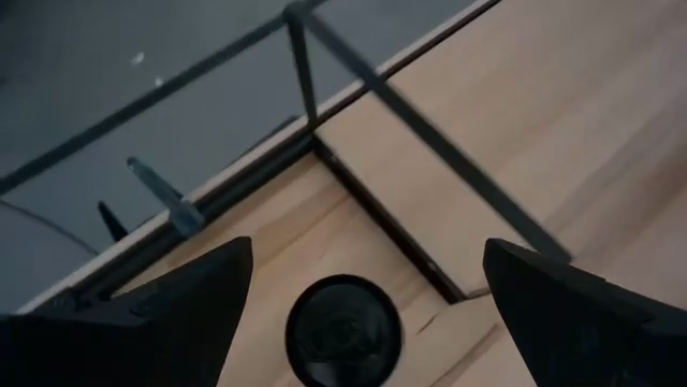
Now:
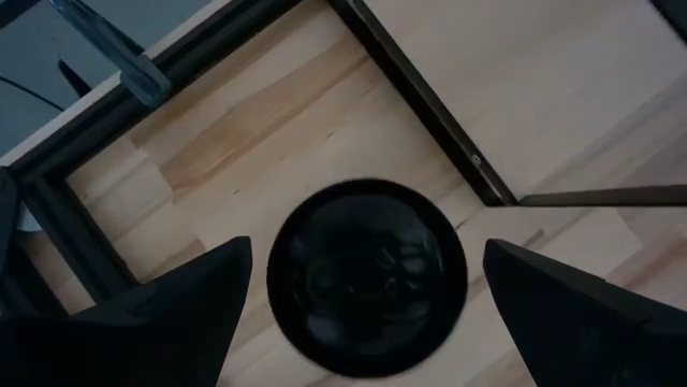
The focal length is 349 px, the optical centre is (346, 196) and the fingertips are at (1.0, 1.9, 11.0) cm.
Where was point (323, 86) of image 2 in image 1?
[316, 218]
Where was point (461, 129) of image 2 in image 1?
[418, 244]
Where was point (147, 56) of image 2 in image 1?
[188, 201]
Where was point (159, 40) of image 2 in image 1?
[193, 189]
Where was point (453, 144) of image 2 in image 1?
[417, 256]
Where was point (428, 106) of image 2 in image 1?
[395, 229]
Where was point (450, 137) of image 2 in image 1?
[413, 250]
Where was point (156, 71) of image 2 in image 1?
[194, 210]
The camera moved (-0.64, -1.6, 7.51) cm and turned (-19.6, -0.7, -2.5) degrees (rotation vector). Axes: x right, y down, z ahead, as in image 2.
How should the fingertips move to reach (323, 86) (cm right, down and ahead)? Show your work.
In image 1: (316, 218)
Lens distortion: small
With the camera's turn undone = (316, 218) rotated by (19.6, 0.7, 2.5) degrees = (321, 95)
Disparity in y = 95 - 86 = 9 px, too small to triangulate
Depth ~ 25.5 cm
Right of the camera = (x - centre x) * depth / focal length = (323 - 346) * 25.5 / 349 = -1.7 cm
Down from the camera = (y - centre y) * depth / focal length = (86 - 196) * 25.5 / 349 = -8.0 cm
From the fingertips = (right, down, depth) - fingertips = (-1.7, -8.0, 25.5) - (1.0, 1.9, 11.0) = (-2.7, -9.9, 14.5) cm
Between the fingers? no
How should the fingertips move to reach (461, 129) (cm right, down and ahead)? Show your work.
In image 1: (418, 244)
Lens distortion: small
With the camera's turn undone = (418, 244) rotated by (19.6, 0.7, 2.5) degrees = (424, 127)
Disparity in x = 424 - 461 = -37 px
Pixels from centre = 424 - 346 = 78 px
Depth = (focal length * move right - pixels from centre * move ahead) / disparity = (349 * (-0.64) - 78 * 7.51) / (-37) = (-223.36 - 585.78) / (-37) = -809.14 / (-37) = 21.9 cm
Right of the camera = (x - centre x) * depth / focal length = (461 - 346) * 21.9 / 349 = 7.2 cm
Down from the camera = (y - centre y) * depth / focal length = (129 - 196) * 21.9 / 349 = -4.2 cm
From the fingertips = (right, down, depth) - fingertips = (7.2, -4.2, 21.9) - (1.0, 1.9, 11.0) = (6.2, -6.1, 10.9) cm
Between the fingers? no
